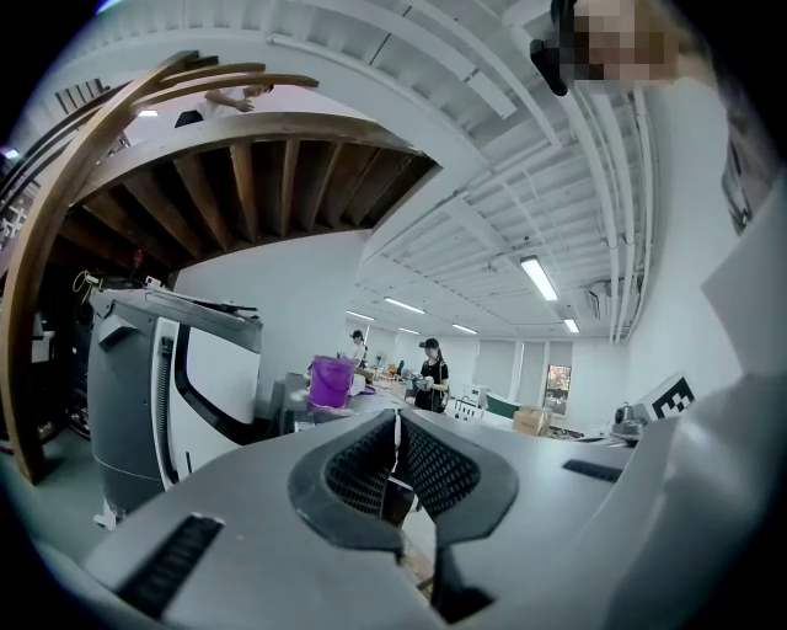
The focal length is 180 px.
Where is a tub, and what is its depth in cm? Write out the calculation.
Location: (330, 380)
Edges: (310, 380), (352, 383)
Size in pixels = √((352 − 310)² + (383 − 380)²) = 42 px
Physical size ≈ 15.1 cm
Depth = focal length × physical size / size in pixels = 180 × 15.1 / 42 = 64.7 cm
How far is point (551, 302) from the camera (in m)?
2.92
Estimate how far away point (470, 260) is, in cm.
259.6
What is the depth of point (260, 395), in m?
1.53
